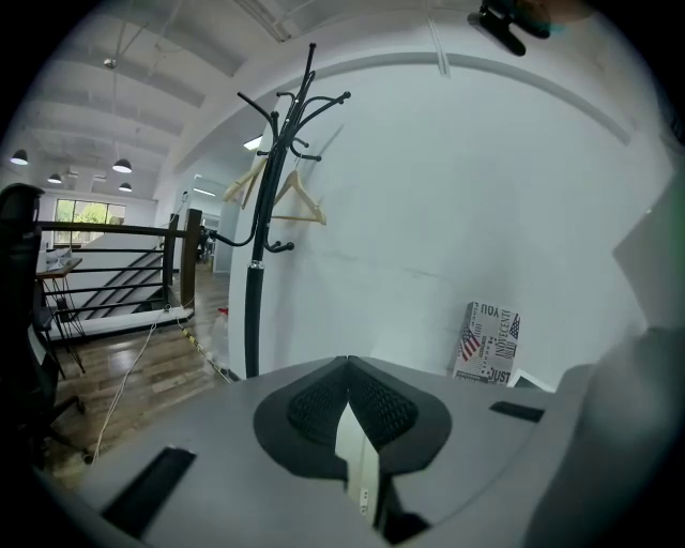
### How far does the point at 389,267 lie from the point of view of this shot? Measure in meters. A rough figure will do.
0.51

### Say the depth of the black coat rack at pixel 263,236. Measure in meters. A rough figure will do.
0.43

### Which is further off, the point at 352,136 or the point at 214,339?
point at 214,339

### So how far away from us is the point at 385,152 in this picture? Measure in meters. A rough figure will do.
0.51

### Camera-to-point at 215,177 range? Measure in meters. A rough figure will do.
3.19

### As seen in the photo, which lies farther from the camera: the point at 265,302 or the point at 326,276?
point at 265,302

